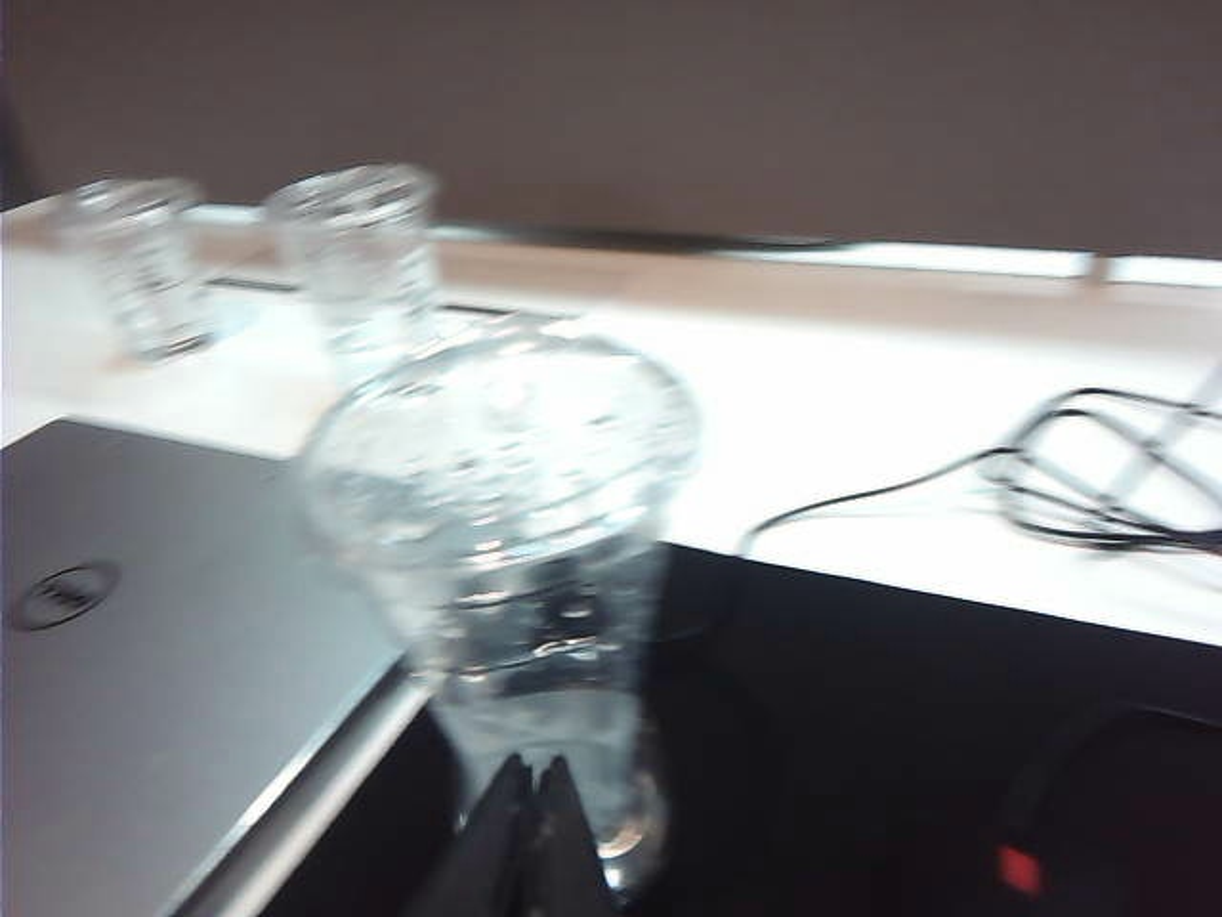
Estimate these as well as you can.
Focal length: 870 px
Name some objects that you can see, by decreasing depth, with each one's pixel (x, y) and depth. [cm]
1. clear glass cup: [132, 235]; 56.8 cm
2. clear glass cup: [356, 239]; 46.0 cm
3. black cable: [1106, 524]; 37.0 cm
4. gray Dell laptop: [176, 650]; 33.7 cm
5. clear glass cup: [501, 493]; 17.0 cm

